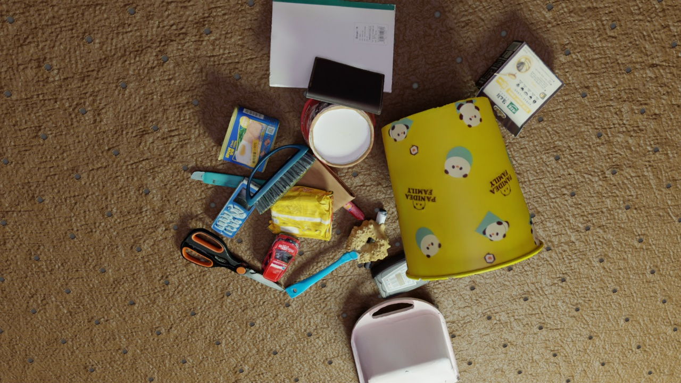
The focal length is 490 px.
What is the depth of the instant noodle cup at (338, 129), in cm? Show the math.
Opposite edges: (300, 131), (374, 131)
Physical span: about 12.7 cm
Span in pixels = 374 - 300 = 74 px
Distance from the camera = focal length * physical span / span in pixels = 490 * 12.7 / 74 = 84.1 cm
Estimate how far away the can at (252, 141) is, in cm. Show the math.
Opposite edges: (258, 112), (240, 165)
Physical span: about 9.9 cm
Span in pixels = sqrt((258 - 240)^2 + (165 - 112)^2) = 56 px
Distance from the camera = focal length * physical span / span in pixels = 490 * 9.9 / 56 = 86.6 cm
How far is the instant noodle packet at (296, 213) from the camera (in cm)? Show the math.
Opposite edges: (271, 213), (333, 213)
Physical span: about 11.6 cm
Span in pixels = 333 - 271 = 62 px
Distance from the camera = focal length * physical span / span in pixels = 490 * 11.6 / 62 = 91.7 cm
